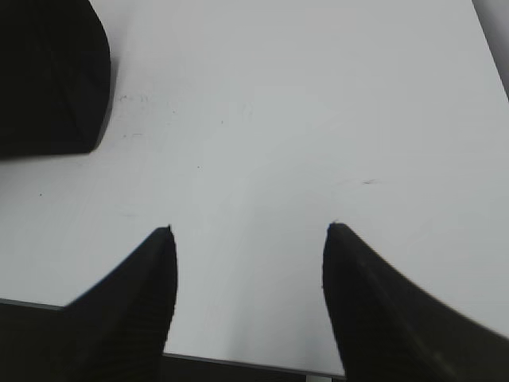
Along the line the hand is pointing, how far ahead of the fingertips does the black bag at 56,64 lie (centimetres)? 26.1 centimetres.
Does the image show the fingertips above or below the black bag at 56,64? Below.
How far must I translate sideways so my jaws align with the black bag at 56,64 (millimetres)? Left by 168 millimetres.
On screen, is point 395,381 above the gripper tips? No.
